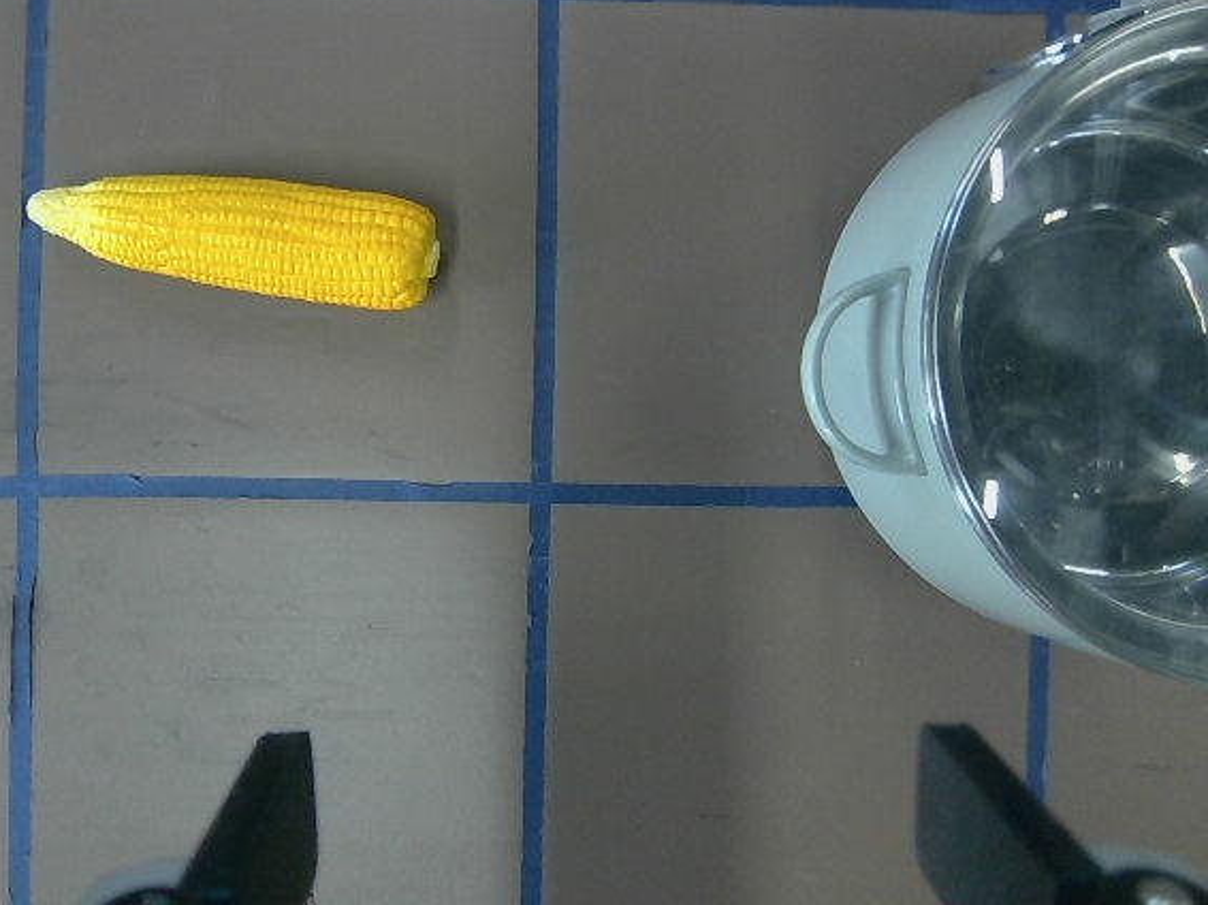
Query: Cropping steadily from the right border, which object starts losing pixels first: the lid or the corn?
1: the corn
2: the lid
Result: 2
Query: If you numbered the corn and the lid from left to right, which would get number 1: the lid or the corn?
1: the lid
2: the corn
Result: 2
